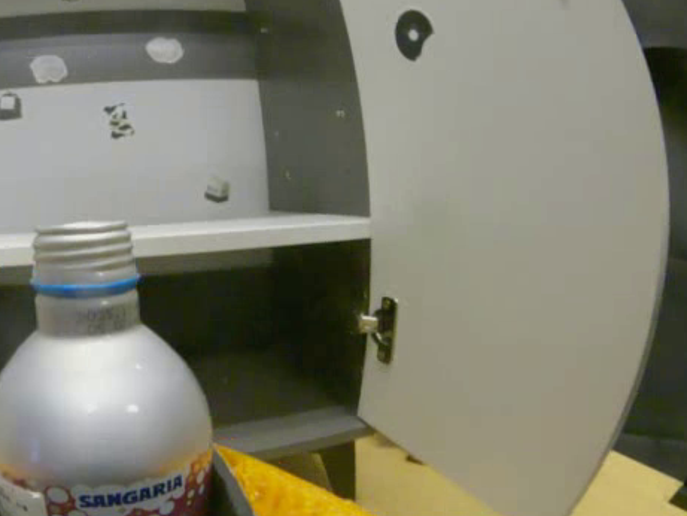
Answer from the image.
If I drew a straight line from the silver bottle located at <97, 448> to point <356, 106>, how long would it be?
Somewhere around 15.0 in.
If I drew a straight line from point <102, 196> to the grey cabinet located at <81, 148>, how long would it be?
Somewhere around 2.9 in.
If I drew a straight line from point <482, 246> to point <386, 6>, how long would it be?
Somewhere around 8.3 in.
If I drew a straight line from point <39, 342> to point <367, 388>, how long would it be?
Somewhere around 13.4 in.
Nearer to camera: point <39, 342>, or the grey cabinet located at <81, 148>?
Going with point <39, 342>.
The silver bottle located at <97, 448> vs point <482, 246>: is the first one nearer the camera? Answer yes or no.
Yes.
